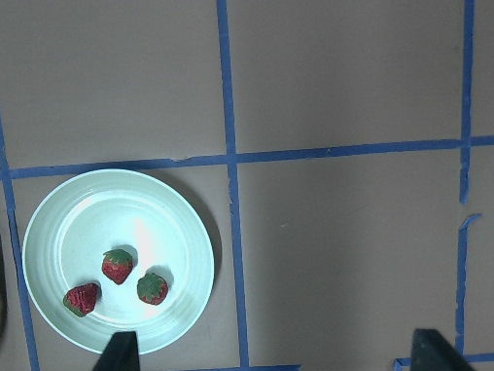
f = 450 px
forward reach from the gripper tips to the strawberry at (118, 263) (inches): 11.5
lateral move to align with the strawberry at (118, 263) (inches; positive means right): -5.6
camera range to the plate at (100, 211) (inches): 19.0
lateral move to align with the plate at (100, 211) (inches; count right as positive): -6.6
